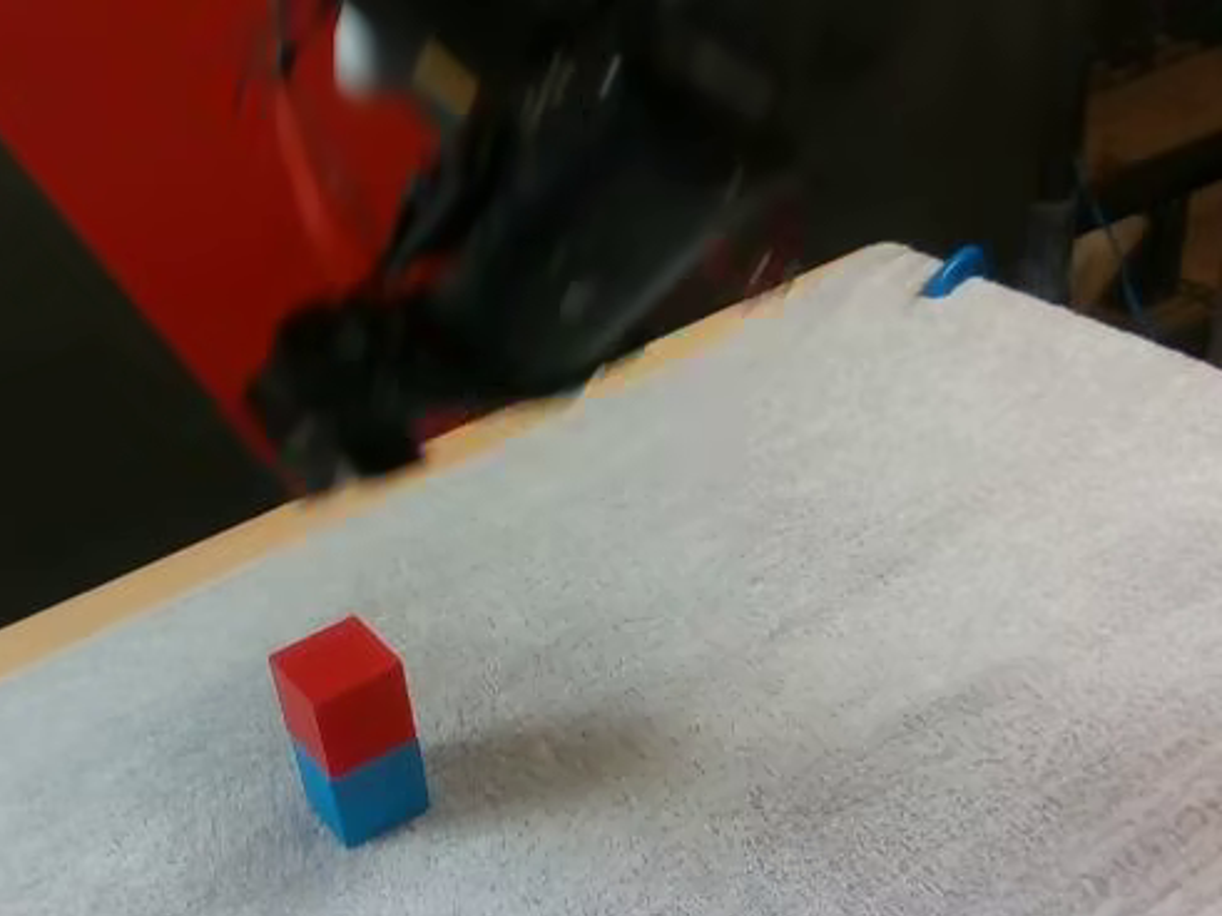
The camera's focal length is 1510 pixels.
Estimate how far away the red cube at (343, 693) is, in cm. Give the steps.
True size: about 5.4 cm
Opposite edges: (313, 633), (375, 756)
Apparent size = sqrt((375 - 313)^2 + (756 - 633)^2) = 138 px
Depth = focal length * true size / apparent size = 1510 * 5.4 / 138 = 59.1 cm
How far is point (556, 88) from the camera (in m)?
0.334
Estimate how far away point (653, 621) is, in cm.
70.0
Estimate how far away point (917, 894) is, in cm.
55.3
